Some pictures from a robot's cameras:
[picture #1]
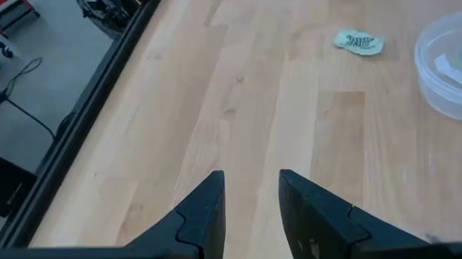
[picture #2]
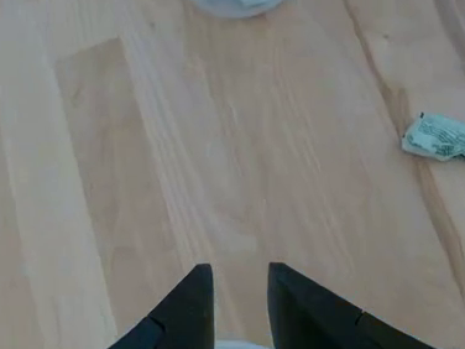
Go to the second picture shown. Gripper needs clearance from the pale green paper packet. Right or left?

left

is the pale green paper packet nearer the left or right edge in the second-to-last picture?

right

